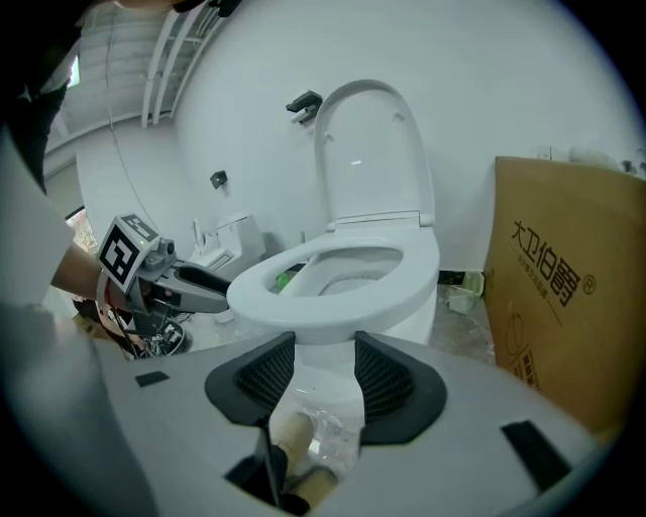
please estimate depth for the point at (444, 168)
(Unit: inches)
19.7 inches.
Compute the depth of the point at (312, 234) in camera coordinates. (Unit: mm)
1066 millimeters.
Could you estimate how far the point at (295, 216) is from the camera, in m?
1.058 meters.
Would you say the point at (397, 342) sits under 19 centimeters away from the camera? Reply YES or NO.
YES.
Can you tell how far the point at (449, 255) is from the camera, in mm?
670 millimeters.
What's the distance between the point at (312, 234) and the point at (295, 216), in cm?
18.0 centimeters.
